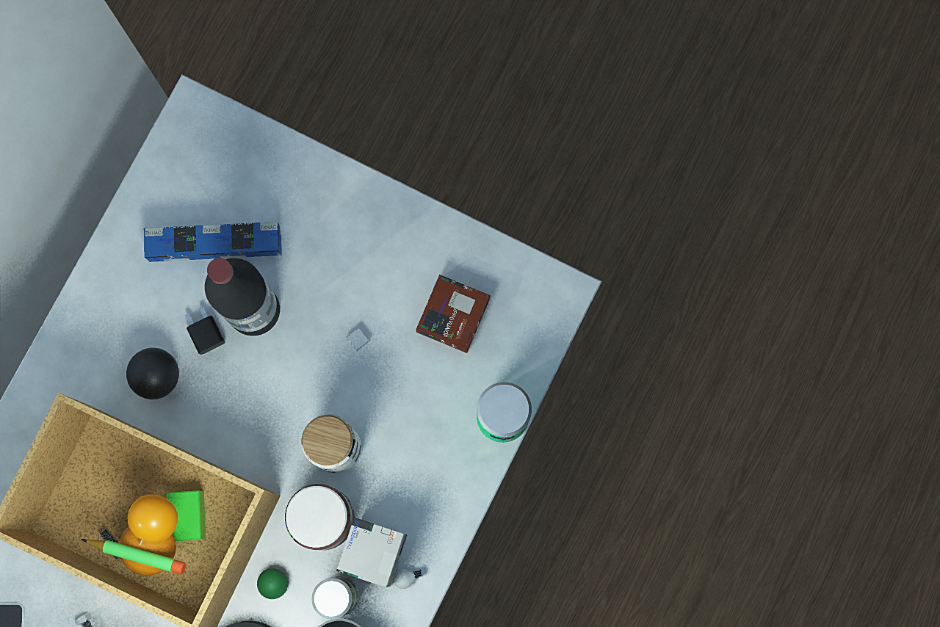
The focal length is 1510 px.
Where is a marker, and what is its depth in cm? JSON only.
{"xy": [139, 556], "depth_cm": 197.5}
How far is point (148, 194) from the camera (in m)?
2.186
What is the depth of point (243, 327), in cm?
207.0
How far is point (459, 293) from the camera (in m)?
2.135
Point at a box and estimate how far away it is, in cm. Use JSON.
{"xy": [371, 553], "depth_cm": 198.5}
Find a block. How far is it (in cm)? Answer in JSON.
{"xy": [358, 339], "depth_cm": 213.6}
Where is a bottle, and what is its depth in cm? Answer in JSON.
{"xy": [241, 296], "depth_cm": 194.1}
